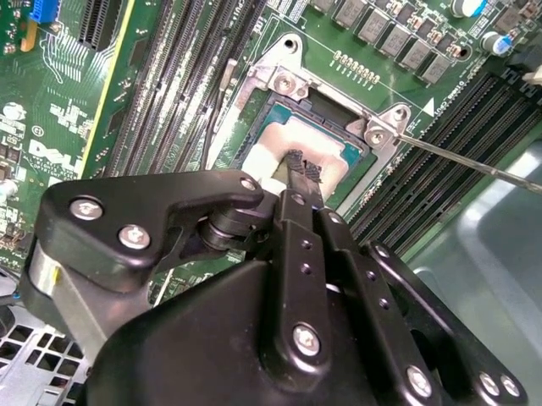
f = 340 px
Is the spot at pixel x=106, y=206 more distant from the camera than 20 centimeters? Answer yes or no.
no
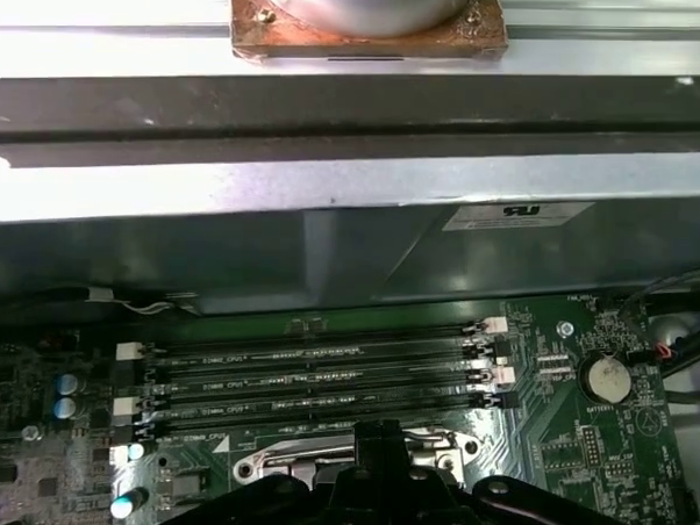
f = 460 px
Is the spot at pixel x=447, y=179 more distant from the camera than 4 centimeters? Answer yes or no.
yes
